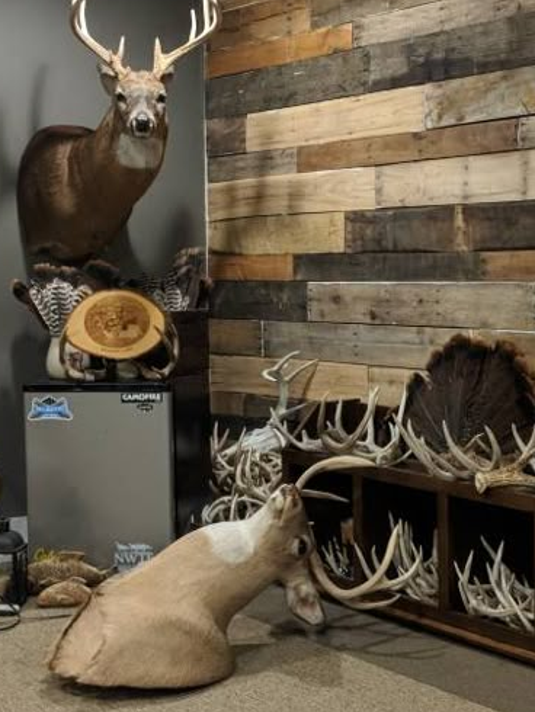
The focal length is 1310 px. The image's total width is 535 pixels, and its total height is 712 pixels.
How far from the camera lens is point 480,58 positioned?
4.41 meters

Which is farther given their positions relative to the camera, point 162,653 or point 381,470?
point 381,470

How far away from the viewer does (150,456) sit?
475cm

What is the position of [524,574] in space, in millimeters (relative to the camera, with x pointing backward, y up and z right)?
(-4188, -701, 822)

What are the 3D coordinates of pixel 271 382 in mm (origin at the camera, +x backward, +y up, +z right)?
(-5475, -112, 16)

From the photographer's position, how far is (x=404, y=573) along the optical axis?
4.21m

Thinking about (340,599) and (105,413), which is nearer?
(340,599)

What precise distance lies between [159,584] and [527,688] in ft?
3.49

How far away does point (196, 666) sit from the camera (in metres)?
3.62

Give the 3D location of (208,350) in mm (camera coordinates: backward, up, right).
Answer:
(-5689, 22, -254)

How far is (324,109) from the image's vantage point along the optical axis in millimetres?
5090

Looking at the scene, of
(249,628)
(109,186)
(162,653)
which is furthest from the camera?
(109,186)

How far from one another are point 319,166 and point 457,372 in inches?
46.5

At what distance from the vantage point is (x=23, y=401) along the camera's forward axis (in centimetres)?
485

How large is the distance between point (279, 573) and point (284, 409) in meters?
0.86

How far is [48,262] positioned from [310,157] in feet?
3.64

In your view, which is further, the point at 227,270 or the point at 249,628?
the point at 227,270

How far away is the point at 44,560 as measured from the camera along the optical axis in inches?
185

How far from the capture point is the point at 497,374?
4.27 meters

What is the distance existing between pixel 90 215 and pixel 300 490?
5.61 feet

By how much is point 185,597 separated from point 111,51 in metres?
2.44

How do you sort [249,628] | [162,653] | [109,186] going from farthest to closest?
1. [109,186]
2. [249,628]
3. [162,653]

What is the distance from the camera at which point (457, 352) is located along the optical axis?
440cm
